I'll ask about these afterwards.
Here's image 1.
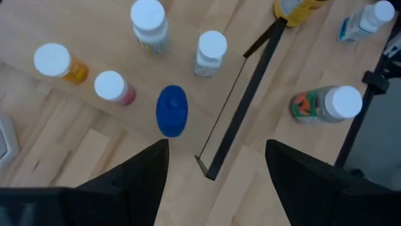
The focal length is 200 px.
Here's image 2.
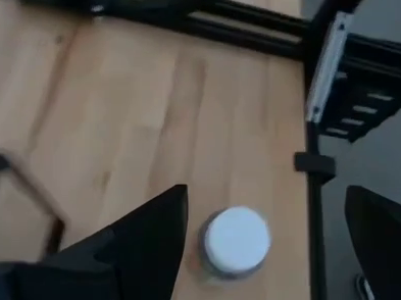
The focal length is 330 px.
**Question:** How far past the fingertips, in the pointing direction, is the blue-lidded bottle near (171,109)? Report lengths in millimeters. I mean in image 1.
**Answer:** 146

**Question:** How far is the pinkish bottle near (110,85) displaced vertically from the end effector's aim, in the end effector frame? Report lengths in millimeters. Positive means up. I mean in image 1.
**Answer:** +2

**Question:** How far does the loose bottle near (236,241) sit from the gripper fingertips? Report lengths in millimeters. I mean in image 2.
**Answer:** 166

